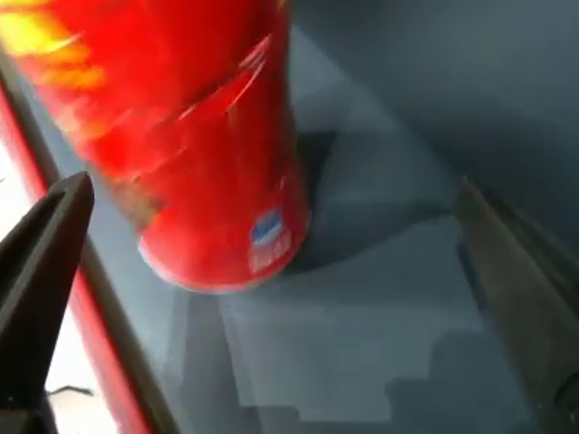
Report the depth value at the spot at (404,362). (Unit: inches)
6.3

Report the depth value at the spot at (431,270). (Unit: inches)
6.9

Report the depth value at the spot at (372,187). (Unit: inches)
7.6

